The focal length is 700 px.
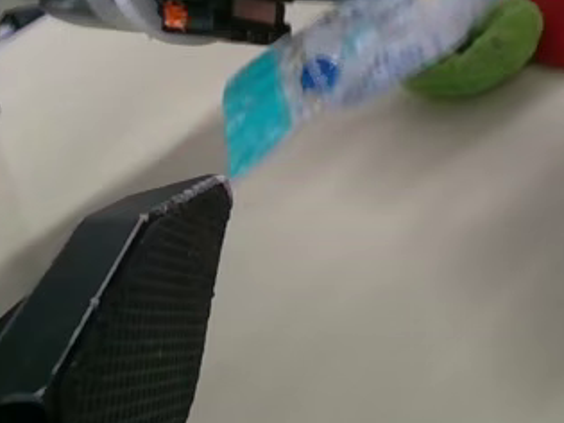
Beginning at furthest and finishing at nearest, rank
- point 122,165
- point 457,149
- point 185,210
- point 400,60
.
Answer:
point 122,165 > point 457,149 > point 400,60 > point 185,210

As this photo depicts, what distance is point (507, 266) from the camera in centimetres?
23.2

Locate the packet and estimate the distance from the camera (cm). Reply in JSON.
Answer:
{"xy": [355, 54], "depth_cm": 17.5}

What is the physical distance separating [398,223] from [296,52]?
10.7 centimetres

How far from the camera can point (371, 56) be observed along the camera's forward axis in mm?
173

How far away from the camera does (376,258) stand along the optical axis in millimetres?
266

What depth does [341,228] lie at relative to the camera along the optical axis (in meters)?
0.289

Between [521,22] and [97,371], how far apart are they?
0.885ft

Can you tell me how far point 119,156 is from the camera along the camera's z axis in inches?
16.82

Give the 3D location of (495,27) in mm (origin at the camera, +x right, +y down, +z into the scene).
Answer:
(92, -80, 289)

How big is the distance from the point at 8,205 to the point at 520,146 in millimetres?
318

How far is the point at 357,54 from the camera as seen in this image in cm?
17.5

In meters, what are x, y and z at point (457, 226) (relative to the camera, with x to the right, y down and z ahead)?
(0.065, 0.005, 0.256)

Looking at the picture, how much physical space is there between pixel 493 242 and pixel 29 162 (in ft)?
1.106

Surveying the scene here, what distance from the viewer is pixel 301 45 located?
7.35 inches

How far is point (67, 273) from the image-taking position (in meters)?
0.072

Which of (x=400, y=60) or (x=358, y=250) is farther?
(x=358, y=250)

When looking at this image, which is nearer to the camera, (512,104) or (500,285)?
(500,285)
